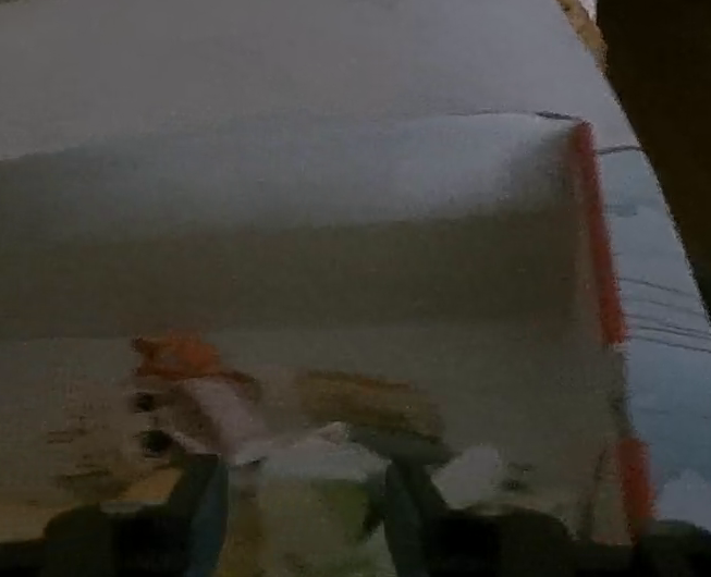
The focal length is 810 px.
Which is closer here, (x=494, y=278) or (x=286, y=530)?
(x=286, y=530)

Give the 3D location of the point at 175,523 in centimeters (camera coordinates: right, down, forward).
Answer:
(-2.3, 3.1, 10.2)

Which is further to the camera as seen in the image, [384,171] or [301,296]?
[301,296]

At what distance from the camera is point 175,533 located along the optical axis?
10.1cm

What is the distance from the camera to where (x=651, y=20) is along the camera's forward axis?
1735mm

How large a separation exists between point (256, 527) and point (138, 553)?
171mm

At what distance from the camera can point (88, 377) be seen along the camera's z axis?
0.354 m

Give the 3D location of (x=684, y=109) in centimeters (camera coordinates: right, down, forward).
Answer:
(66.7, -35.9, 152.3)

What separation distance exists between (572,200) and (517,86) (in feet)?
0.631

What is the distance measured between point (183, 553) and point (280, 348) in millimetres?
252

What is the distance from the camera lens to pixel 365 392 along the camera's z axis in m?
0.313

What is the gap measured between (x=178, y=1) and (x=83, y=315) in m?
0.314

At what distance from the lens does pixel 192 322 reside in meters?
0.357

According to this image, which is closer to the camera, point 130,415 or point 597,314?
point 597,314

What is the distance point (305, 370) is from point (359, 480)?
0.101 m

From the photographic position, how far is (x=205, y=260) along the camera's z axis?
1.074ft

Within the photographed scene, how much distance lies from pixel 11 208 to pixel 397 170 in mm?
157

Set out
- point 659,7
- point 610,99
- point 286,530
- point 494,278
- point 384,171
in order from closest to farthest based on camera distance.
1. point 286,530
2. point 384,171
3. point 494,278
4. point 610,99
5. point 659,7

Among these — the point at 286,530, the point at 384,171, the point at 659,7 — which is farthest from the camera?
the point at 659,7

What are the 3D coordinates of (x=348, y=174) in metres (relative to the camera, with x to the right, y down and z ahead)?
(-0.002, -0.041, 0.290)

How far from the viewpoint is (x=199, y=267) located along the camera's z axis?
0.330m

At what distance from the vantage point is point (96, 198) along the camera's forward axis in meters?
0.305

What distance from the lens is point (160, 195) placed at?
0.303 metres
